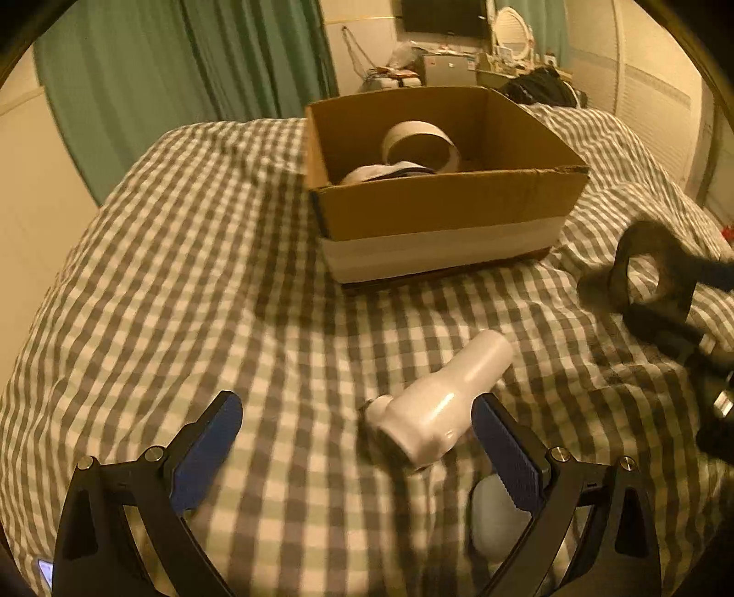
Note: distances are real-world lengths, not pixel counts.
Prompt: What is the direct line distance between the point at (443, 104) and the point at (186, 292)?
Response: about 33 cm

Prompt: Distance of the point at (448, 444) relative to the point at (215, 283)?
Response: about 21 cm

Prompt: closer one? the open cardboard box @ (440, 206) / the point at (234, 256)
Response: the open cardboard box @ (440, 206)

